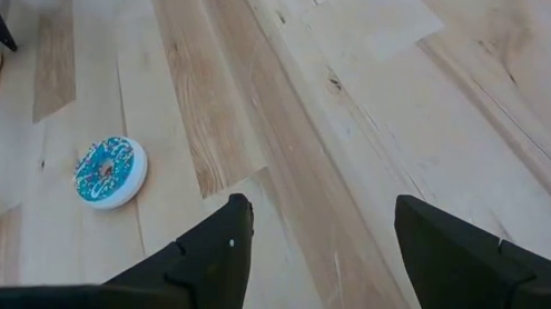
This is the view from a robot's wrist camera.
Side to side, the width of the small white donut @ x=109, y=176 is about 4.7 cm.
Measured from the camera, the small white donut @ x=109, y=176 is 22.5 cm away.
